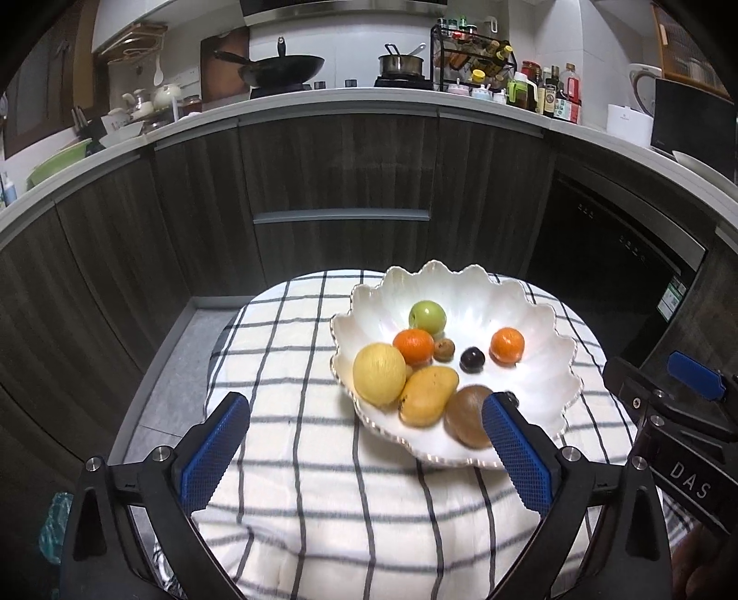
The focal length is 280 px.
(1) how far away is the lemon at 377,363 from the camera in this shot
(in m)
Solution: 0.268 m
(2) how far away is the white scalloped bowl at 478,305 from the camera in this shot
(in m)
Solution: 0.386 m
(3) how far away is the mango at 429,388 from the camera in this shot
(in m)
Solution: 0.268 m
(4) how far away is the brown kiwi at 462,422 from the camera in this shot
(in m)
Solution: 0.238 m
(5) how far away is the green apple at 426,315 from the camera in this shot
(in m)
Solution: 0.341 m
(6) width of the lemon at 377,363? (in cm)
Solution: 5.1 cm
